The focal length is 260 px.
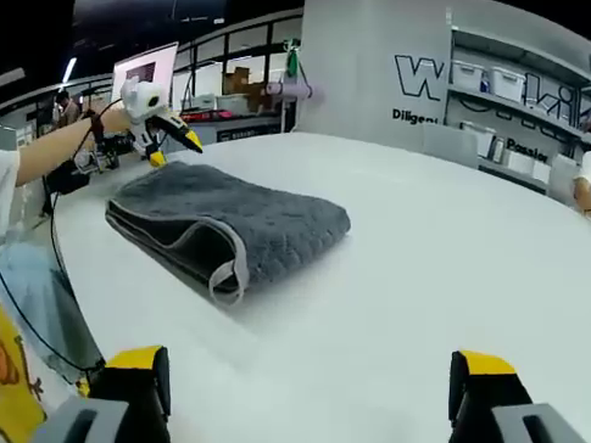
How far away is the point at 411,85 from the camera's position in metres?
2.22

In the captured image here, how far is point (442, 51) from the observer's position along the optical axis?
1.88m

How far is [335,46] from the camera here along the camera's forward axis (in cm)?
239.9

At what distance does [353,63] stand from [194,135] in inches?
104.25

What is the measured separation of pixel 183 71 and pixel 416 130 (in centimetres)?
492.3

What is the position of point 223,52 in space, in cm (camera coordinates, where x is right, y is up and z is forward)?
(-137.2, 312.2, 386.8)

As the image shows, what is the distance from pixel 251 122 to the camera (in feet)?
8.31

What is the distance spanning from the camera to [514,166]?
149.8 cm

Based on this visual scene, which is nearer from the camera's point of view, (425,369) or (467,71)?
(425,369)

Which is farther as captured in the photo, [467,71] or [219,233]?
[467,71]

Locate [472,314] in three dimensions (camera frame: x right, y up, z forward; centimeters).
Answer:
(16.7, -8.8, 19.0)

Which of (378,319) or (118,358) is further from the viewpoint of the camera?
(378,319)

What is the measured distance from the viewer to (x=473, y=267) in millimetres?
259

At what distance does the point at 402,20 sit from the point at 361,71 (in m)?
0.81

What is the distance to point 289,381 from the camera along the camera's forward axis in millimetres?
143

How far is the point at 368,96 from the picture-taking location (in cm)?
249.9

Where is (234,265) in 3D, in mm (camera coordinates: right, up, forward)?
(-42, -30, 169)

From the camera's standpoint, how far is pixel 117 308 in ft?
0.60

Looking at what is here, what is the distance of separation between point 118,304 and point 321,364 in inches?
7.29

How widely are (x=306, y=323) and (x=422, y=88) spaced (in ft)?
9.15

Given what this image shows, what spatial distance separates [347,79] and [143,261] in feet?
9.49

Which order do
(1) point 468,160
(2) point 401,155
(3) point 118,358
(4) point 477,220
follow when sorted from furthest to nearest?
(1) point 468,160 → (2) point 401,155 → (4) point 477,220 → (3) point 118,358

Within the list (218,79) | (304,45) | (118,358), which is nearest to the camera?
(118,358)
